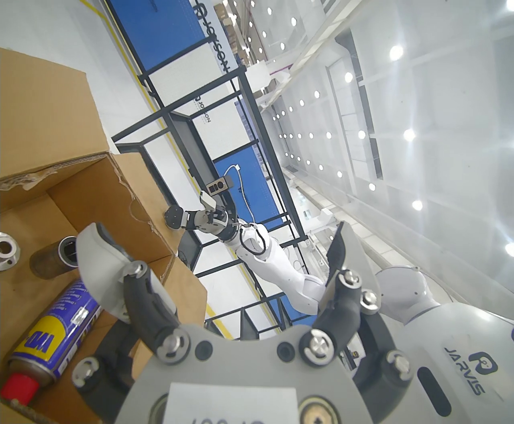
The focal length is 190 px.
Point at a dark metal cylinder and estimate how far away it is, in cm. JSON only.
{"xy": [52, 256], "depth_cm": 25.5}
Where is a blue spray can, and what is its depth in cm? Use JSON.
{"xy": [55, 324], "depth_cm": 22.8}
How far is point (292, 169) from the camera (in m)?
6.503
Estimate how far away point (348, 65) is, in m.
3.970
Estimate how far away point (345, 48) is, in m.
3.884
